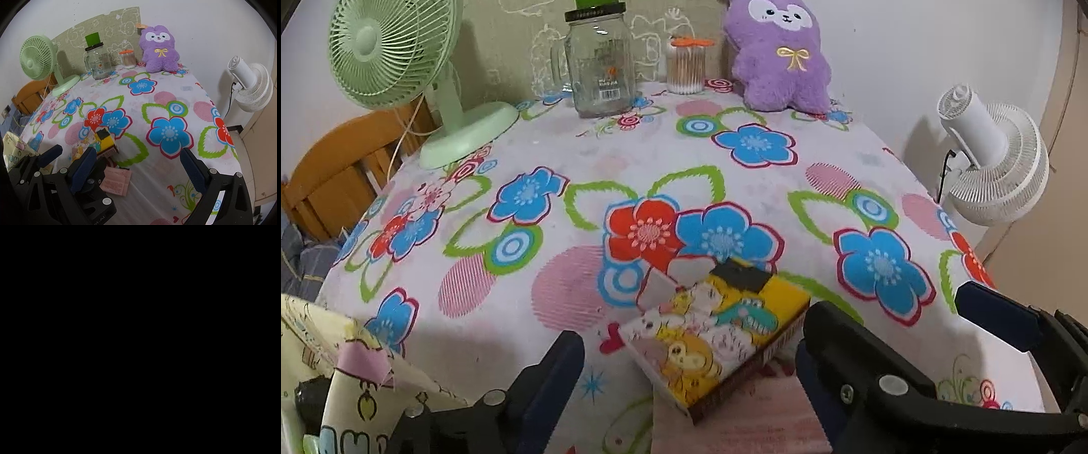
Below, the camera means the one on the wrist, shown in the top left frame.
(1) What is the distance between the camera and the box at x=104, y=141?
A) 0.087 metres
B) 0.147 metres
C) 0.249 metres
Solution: B
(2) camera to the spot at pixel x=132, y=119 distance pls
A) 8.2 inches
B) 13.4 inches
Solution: A
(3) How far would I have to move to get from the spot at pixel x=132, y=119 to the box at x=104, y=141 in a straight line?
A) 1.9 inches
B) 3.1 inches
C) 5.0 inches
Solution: B
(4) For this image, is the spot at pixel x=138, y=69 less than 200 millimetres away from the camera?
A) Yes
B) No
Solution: B
